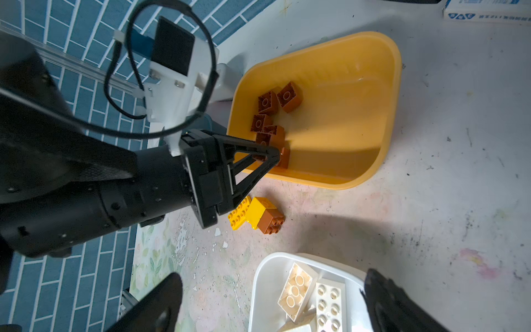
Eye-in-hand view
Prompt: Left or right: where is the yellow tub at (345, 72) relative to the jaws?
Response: For the yellow tub at (345, 72), it's right.

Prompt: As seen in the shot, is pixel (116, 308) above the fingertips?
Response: No.

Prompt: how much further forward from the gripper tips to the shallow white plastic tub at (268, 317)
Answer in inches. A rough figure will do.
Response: That'd be 3 inches.

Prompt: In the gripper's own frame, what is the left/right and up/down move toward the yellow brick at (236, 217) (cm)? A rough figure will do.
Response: The gripper should go 6 centimetres left and 15 centimetres down.

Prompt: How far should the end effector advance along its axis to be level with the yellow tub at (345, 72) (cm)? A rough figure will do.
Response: Roughly 23 centimetres ahead of the tips.

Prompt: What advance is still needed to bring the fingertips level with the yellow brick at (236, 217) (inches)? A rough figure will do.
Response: 9 inches forward.

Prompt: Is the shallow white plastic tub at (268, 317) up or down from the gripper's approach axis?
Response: Move the gripper down.

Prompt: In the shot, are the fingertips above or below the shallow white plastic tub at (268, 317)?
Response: The fingertips appear above the shallow white plastic tub at (268, 317) in the shot.

